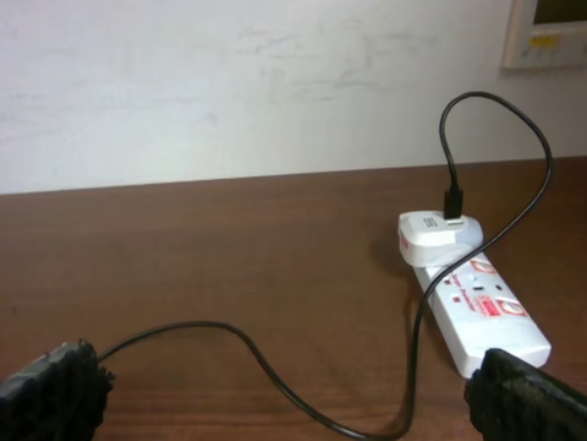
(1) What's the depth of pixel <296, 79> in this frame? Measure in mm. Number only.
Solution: 559
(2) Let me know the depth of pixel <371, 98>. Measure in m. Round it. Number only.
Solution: 0.58
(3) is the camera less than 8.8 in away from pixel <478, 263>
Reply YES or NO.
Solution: NO.
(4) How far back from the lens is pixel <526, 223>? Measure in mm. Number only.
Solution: 464
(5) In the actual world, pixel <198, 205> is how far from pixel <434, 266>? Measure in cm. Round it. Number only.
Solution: 33
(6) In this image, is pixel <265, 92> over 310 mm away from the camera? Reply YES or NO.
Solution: YES.
